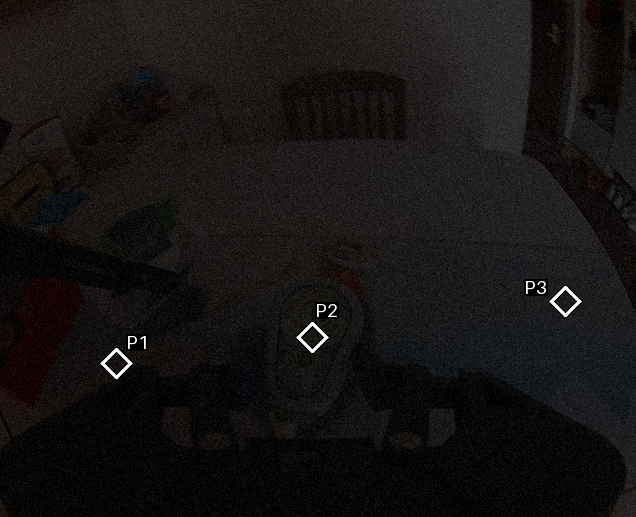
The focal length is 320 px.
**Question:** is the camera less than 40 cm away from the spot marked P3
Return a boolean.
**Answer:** true

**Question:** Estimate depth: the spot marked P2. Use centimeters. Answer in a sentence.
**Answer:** That's 14.3 cm.

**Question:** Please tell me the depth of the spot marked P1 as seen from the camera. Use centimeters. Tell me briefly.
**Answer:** Maybe 27.8 cm.

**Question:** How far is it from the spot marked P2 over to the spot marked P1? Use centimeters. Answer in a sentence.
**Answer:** It comes to 25.9 cm.

